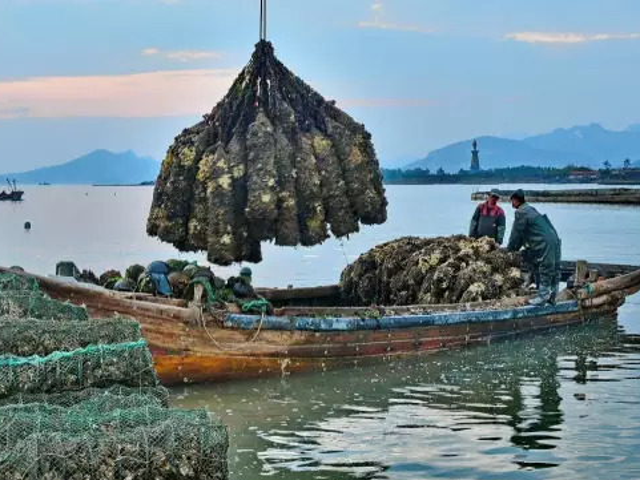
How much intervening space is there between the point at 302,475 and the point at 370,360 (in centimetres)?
542

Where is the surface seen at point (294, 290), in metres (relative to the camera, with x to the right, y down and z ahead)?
(-0.48, 0.95, 19.40)

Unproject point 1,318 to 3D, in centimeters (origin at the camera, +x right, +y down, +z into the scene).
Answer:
(-310, 77, 1011)

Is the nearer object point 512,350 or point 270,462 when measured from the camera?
point 270,462

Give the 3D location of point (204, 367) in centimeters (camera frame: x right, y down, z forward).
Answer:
(-162, 179, 1442)

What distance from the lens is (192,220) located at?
1460 centimetres

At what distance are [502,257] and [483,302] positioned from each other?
4.69 feet

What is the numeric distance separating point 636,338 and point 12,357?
14.6 meters

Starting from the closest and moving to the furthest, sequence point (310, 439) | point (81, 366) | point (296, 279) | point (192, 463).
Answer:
point (192, 463) < point (81, 366) < point (310, 439) < point (296, 279)

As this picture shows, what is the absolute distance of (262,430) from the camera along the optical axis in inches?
499

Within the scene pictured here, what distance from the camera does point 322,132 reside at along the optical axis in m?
14.8

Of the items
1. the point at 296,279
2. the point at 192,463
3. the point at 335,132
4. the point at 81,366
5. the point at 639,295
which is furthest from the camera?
the point at 296,279

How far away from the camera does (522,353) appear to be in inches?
693

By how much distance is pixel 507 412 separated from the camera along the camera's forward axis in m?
13.6

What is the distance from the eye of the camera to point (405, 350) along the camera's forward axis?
16.4 m

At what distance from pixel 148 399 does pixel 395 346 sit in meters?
7.58

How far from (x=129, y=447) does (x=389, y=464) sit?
3973 mm

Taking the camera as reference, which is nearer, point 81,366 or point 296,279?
point 81,366

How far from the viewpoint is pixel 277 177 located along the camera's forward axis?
14.1 meters

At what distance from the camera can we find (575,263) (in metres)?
22.1

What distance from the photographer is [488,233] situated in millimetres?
20588

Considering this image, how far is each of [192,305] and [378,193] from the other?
3216 mm

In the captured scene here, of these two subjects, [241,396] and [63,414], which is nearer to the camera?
[63,414]
